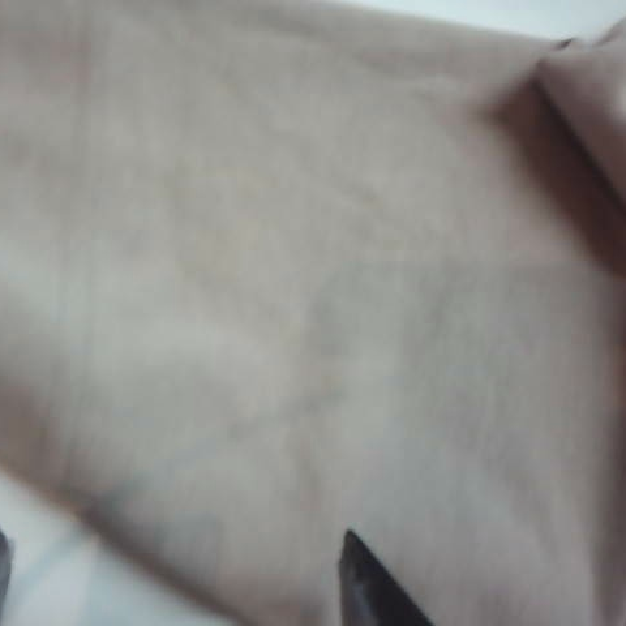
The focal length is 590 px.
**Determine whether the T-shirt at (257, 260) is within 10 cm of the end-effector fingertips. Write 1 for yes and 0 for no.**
1

